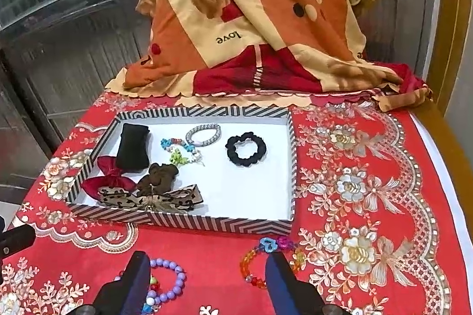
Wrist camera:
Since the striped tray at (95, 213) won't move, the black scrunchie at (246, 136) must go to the left in the image to meet it.
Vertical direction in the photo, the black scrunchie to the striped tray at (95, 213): down.
